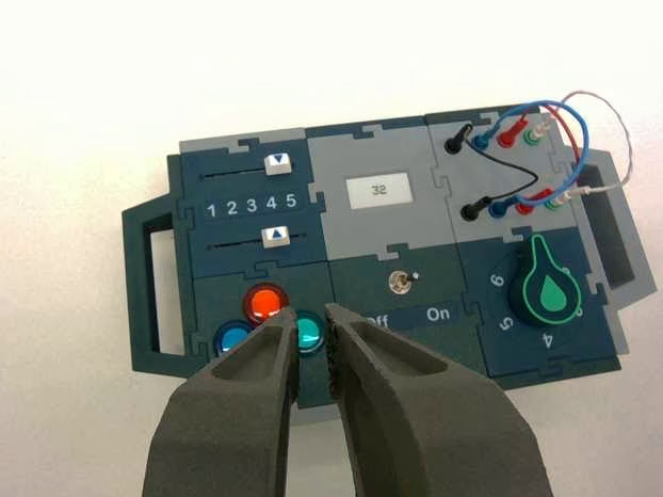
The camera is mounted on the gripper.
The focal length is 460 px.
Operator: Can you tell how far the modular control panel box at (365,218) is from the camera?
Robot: 0.350 m.
